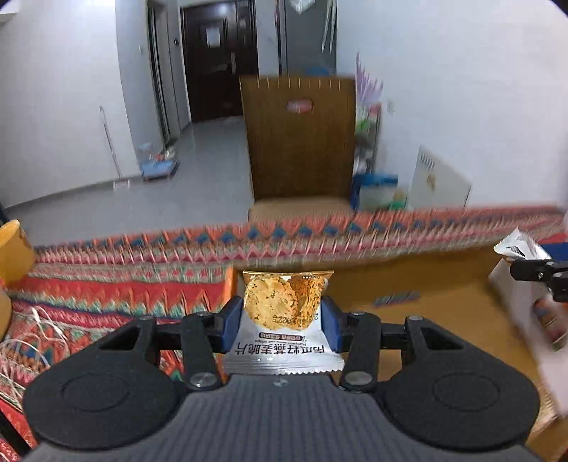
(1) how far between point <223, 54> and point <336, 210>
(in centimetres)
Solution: 388.2 cm
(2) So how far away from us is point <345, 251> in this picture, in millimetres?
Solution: 328 mm
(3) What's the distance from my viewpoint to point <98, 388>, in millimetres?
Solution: 45 mm
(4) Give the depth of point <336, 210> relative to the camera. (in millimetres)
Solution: 905 mm
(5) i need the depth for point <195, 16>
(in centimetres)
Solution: 289.2 cm
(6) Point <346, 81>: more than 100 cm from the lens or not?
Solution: no
